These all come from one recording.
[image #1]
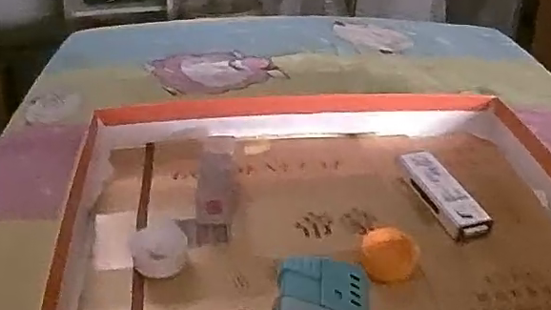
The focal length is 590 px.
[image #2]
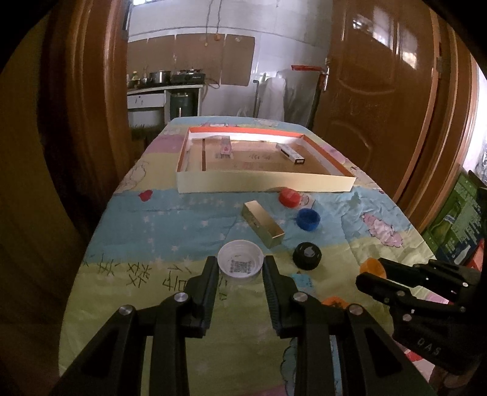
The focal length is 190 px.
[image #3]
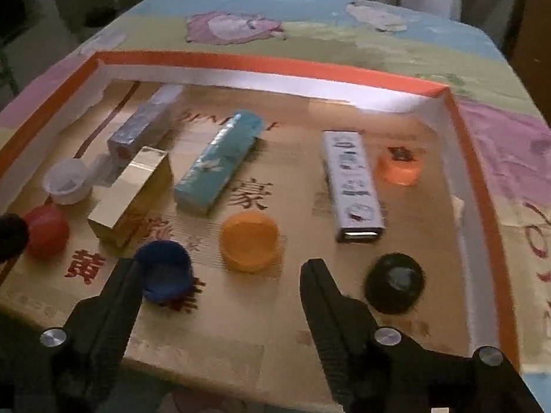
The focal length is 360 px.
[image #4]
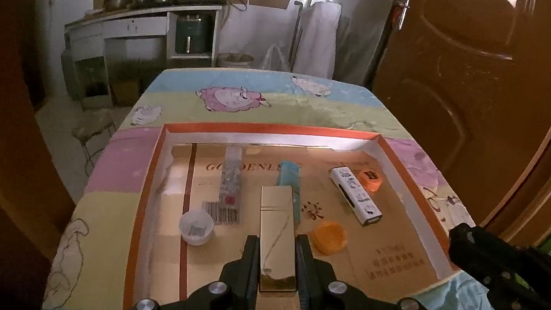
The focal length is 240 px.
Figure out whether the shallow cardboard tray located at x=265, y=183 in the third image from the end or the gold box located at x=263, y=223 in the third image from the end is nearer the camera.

The gold box

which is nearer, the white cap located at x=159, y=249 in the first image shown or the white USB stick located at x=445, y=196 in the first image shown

The white cap

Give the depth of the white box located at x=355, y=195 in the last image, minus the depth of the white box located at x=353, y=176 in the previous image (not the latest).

2.0 inches

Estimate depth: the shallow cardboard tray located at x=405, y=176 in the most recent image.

Roughly 10.9 inches

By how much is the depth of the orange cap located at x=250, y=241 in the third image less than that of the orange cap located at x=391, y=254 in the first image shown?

5.1 inches

